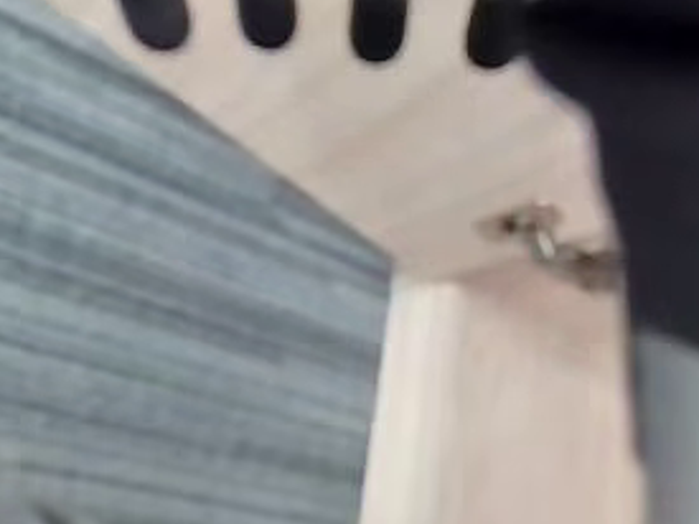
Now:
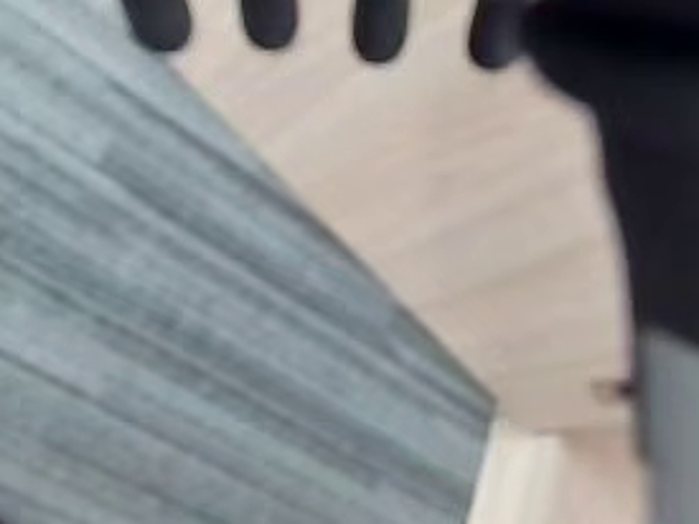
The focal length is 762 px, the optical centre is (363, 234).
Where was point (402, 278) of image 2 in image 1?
[271, 145]
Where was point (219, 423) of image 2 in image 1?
[99, 325]
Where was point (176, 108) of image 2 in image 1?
out of view
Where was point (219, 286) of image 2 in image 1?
[72, 181]
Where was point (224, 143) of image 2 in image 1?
[49, 22]
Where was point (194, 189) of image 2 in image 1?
[22, 78]
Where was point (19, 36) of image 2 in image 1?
out of view
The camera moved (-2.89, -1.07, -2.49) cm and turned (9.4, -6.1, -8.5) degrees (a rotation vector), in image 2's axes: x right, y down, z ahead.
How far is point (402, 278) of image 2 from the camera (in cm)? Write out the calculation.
Match in image 1: (271, 145)
Lens distortion: small
Corrected for the turn = (271, 145) rotated by (-9.4, 6.1, 8.5) degrees = (358, 264)
Disparity in x = 358 - 402 = -44 px
Pixels from centre = 358 - 363 = -5 px
Depth = (focal length * move right - pixels from centre * move ahead) / disparity = (762 * (-2.89) - (-5) * (-2.49)) / (-44) = (-2202.18 - 12.45) / (-44) = -2214.63 / (-44) = 50.3 cm
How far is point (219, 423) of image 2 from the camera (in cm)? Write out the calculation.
Match in image 1: (99, 325)
Lens distortion: small
Corrected for the turn = (99, 325) rotated by (-9.4, 6.1, 8.5) degrees = (161, 415)
Disparity in x = 161 - 219 = -58 px
Pixels from centre = 161 - 363 = -202 px
Depth = (focal length * move right - pixels from centre * move ahead) / disparity = (762 * (-2.89) - (-202) * (-2.49)) / (-58) = (-2202.18 - 502.98) / (-58) = -2705.16 / (-58) = 46.6 cm
